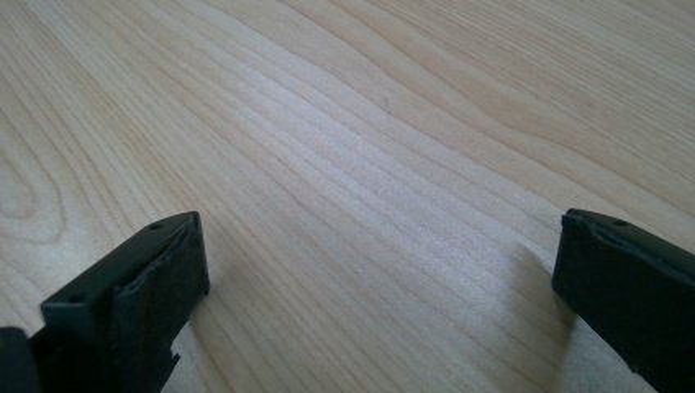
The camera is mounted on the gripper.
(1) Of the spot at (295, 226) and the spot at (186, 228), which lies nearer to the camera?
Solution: the spot at (186, 228)
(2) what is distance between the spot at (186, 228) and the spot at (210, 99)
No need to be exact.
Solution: 7 centimeters
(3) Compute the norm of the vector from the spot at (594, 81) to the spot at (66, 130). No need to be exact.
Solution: 19 centimeters
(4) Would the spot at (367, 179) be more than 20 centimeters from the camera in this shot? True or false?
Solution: false
